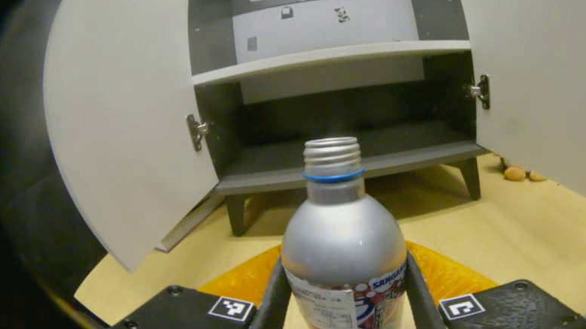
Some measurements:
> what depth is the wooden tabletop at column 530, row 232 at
21.1cm.
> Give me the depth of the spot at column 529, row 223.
22.7cm.
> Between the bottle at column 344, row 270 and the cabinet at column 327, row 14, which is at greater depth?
The cabinet.
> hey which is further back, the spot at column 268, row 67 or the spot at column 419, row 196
The spot at column 419, row 196.
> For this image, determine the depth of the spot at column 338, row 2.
46.5cm.
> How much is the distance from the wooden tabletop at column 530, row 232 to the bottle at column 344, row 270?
35.6cm.
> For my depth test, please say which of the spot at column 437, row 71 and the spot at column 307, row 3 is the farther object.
The spot at column 307, row 3.
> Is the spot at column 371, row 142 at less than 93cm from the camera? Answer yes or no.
Yes.
